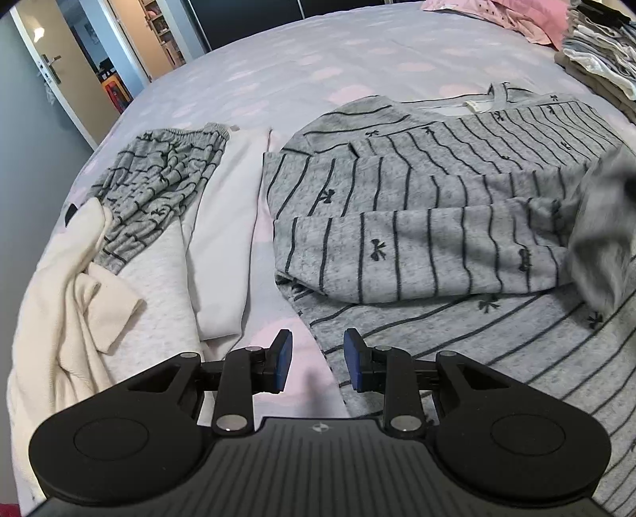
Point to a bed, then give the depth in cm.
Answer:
[302, 75], 50.9 cm

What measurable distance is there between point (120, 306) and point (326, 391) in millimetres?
165

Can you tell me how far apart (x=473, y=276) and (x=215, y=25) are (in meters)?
2.267

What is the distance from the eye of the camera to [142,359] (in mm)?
177

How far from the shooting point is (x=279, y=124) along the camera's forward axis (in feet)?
1.301

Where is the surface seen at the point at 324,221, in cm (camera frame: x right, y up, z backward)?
(0.3, 3.8, -23.2)

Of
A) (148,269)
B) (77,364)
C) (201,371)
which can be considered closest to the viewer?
(201,371)

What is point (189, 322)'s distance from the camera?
0.644 ft

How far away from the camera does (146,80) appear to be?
2.193 meters

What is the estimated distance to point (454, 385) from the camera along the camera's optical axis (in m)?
0.071

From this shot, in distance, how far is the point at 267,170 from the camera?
0.310 metres

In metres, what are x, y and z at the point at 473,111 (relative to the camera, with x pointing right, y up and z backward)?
(0.204, 0.210, -0.317)

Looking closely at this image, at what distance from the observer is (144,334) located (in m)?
0.188

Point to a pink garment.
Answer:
[512,15]

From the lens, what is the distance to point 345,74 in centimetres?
47.2

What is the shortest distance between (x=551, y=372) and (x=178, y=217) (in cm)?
35.0

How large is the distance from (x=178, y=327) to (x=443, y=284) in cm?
18.9

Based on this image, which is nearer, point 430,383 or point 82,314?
point 430,383

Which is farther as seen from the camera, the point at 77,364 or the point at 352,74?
the point at 352,74

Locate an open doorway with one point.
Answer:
(93, 41)
